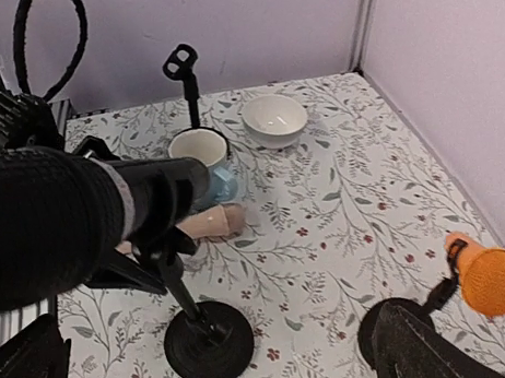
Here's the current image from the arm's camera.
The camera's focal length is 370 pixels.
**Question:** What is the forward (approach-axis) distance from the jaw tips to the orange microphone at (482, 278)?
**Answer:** 77mm

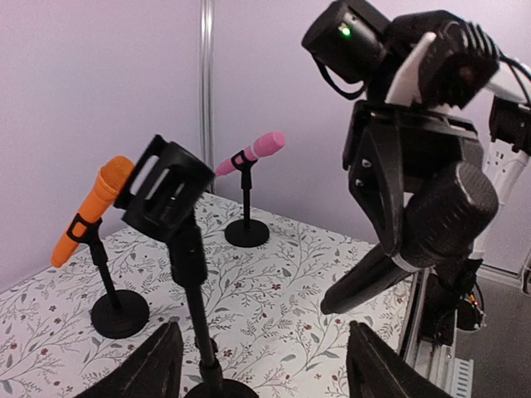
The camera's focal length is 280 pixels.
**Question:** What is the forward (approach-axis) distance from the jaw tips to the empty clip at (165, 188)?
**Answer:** 60mm

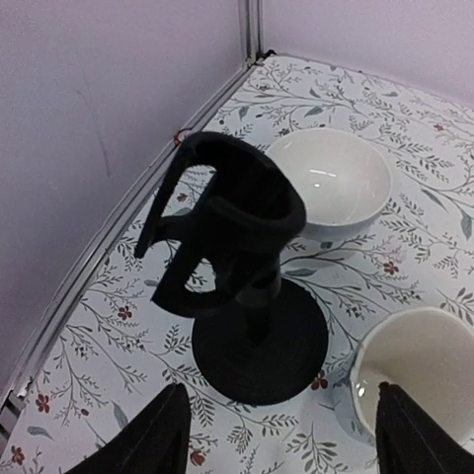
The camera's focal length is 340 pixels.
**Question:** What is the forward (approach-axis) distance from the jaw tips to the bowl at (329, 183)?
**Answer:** 252mm

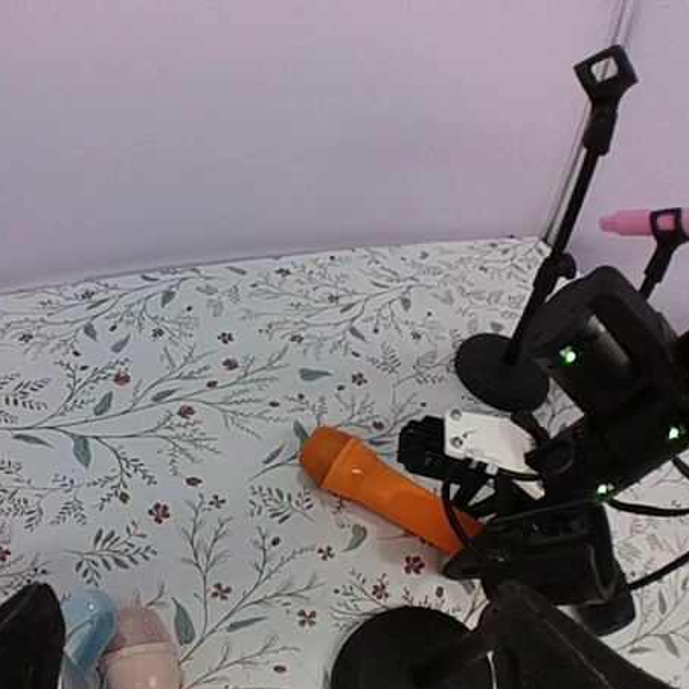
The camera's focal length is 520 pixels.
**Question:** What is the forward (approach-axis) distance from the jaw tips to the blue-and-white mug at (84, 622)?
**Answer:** 82mm

